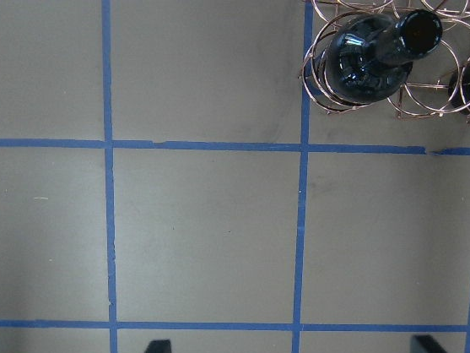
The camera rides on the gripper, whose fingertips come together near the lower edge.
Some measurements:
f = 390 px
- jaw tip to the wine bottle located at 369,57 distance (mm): 223
